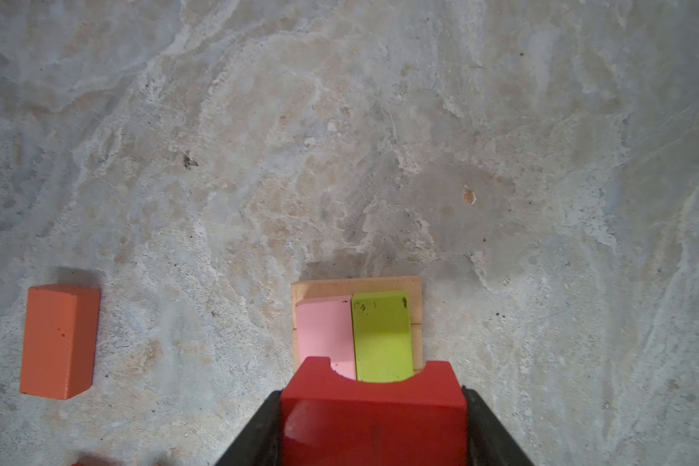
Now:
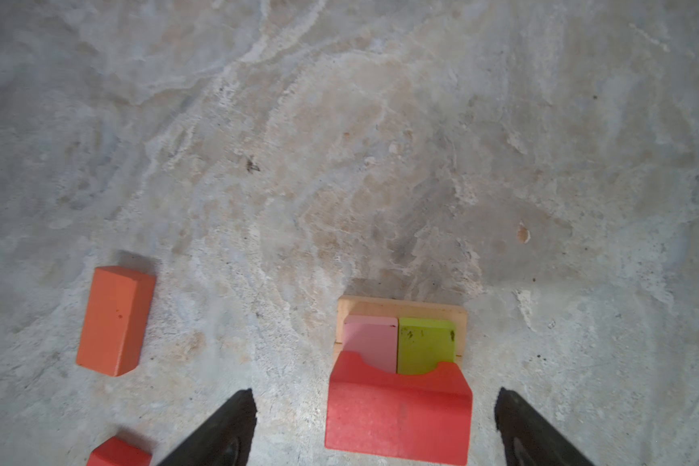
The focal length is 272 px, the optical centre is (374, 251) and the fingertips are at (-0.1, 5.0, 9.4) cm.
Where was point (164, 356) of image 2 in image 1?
[120, 372]
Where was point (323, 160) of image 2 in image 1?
[262, 147]
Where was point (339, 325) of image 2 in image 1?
[293, 310]
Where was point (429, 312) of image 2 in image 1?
[383, 285]
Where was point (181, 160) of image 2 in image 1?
[113, 164]
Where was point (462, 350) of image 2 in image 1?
[421, 318]
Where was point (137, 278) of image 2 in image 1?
[77, 292]
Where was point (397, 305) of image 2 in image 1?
[351, 282]
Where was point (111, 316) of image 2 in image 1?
[53, 337]
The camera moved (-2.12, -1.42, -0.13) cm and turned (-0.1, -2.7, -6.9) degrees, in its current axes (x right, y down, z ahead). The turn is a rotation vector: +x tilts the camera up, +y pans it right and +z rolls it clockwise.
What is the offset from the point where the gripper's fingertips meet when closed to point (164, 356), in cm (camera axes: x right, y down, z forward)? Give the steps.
Match in image 1: (120, 372)
Lens distortion: small
Without the rotation = (120, 372) rotated by (0.1, 2.7, 6.9) degrees = (131, 337)
Parallax in x = 131 − 164 = -33 px
Pixels from centre = 131 − 374 = -243 px
Depth = (focal length × move right − pixels from centre × move ahead) ÷ parallax = (272 × (-2.12) − (-243) × (-0.13)) ÷ (-33) = (-576.64 − 31.59) ÷ (-33) = -608.23 ÷ (-33) = 18.4 cm
Right of the camera ≈ -14.1 cm
Down from the camera ≈ 6.7 cm
From the fingertips = (right, down, depth) − fingertips = (-14.1, 6.7, 18.4) − (-0.1, 5.0, 9.4) = (-14.0, 1.7, 9.0) cm
Would closing now pinch that exact spot? no
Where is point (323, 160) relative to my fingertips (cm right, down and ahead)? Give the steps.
Match in image 1: (262, 147)
Lens distortion: small
Without the rotation = (262, 147) rotated by (0.1, 2.7, 6.9) degrees = (290, 136)
Parallax in x = 290 − 323 = -33 px
Pixels from centre = 290 − 374 = -84 px
Depth = (focal length × move right − pixels from centre × move ahead) ÷ parallax = (272 × (-2.12) − (-84) × (-0.13)) ÷ (-33) = (-576.64 − 10.92) ÷ (-33) = -587.56 ÷ (-33) = 17.8 cm
Right of the camera ≈ -3.3 cm
Down from the camera ≈ -5.6 cm
From the fingertips = (right, down, depth) − fingertips = (-3.3, -5.6, 17.8) − (-0.1, 5.0, 9.4) = (-3.2, -10.6, 8.4) cm
Would closing now pinch that exact spot? no
